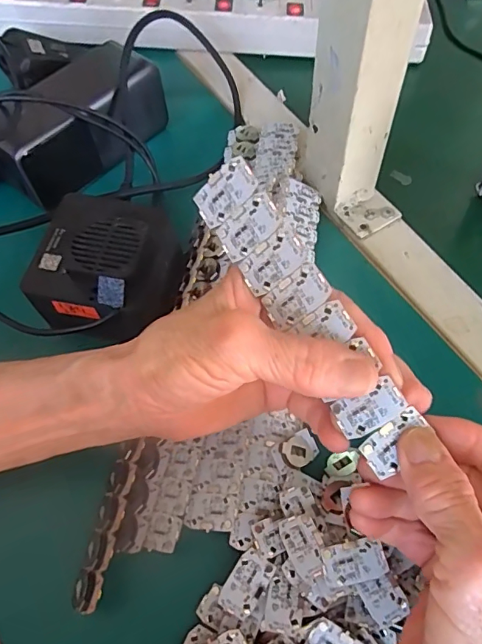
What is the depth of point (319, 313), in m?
0.192
